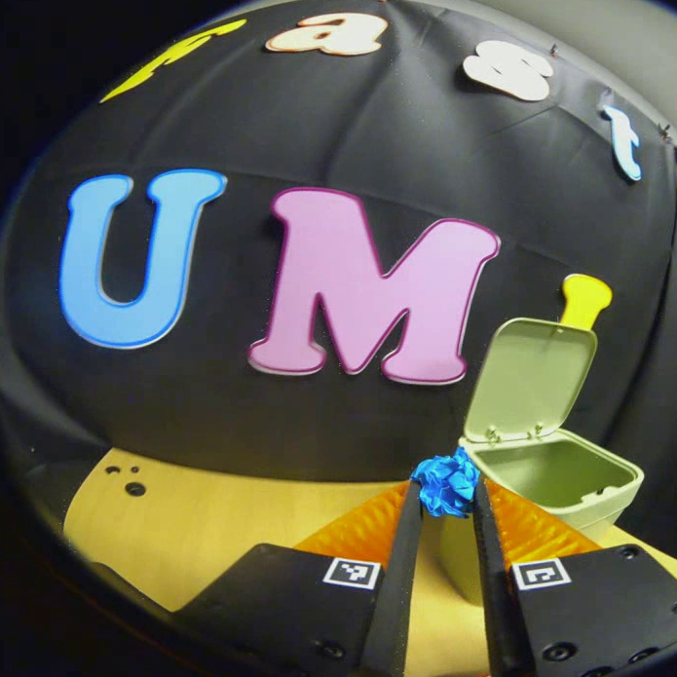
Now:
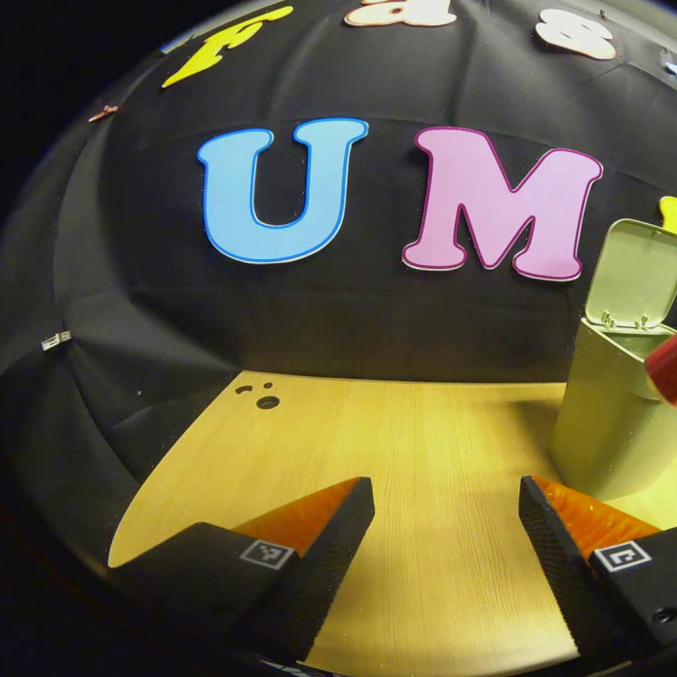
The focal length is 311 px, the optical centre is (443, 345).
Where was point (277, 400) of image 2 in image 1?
[144, 488]
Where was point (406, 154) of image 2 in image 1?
[262, 222]
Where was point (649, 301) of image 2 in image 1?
[545, 405]
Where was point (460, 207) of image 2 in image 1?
[317, 297]
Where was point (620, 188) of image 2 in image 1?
[519, 267]
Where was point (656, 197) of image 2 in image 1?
[559, 276]
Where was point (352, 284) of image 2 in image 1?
[198, 380]
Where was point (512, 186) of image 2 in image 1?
[384, 270]
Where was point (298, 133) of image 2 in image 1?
[153, 187]
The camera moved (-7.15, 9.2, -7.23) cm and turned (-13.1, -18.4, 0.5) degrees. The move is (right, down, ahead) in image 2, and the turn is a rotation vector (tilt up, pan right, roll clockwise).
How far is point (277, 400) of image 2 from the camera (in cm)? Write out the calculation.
In image 1: (144, 488)
Lens distortion: too large to triangulate
Depth ≈ 61.6 cm
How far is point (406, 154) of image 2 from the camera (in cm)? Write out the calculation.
In image 1: (262, 222)
Lens distortion: too large to triangulate
Depth ≈ 41.3 cm
